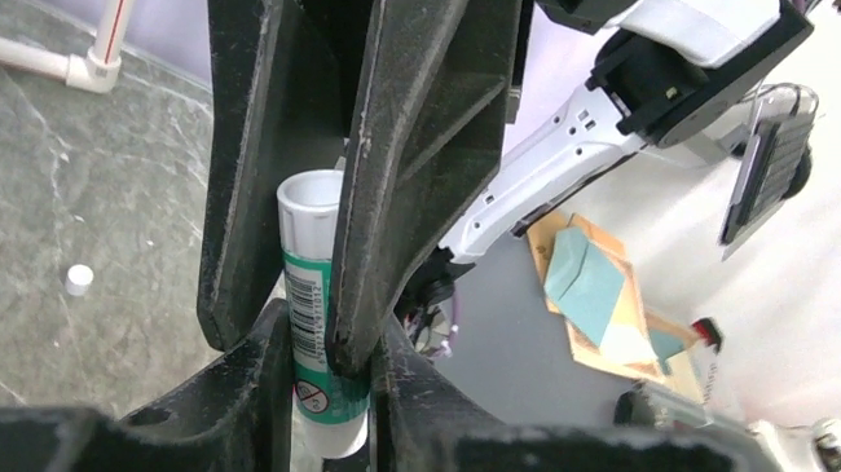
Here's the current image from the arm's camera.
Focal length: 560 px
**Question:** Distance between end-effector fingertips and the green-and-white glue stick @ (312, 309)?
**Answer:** I estimate 0.033 m.

